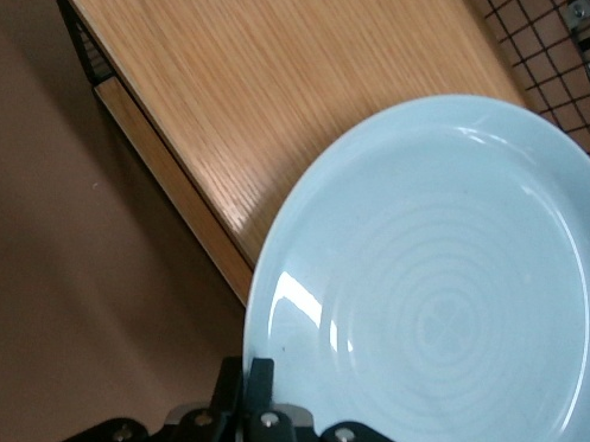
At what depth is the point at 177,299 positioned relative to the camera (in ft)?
1.055

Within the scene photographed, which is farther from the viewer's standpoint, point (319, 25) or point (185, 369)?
point (185, 369)

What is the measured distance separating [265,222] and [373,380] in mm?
75

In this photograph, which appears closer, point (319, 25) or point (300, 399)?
point (300, 399)

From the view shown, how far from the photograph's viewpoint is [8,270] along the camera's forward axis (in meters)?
0.290

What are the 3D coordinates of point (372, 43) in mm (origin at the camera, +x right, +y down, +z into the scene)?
(33, -77, 198)

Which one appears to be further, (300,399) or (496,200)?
(496,200)

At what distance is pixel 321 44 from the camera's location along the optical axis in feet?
0.628

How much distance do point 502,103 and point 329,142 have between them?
66 millimetres

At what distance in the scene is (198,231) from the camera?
313 mm

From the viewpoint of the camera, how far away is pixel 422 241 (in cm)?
18.2

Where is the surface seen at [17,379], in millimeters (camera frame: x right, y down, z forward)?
(-178, 102, 287)

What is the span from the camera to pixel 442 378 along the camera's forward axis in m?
0.188

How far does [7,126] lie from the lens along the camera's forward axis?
29.3 cm

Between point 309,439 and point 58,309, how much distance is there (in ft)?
0.792

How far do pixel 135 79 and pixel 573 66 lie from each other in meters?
0.450

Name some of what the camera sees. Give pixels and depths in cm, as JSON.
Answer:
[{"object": "round pale-blue plate", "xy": [457, 303], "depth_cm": 18.9}]

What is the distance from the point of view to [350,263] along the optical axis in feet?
0.570
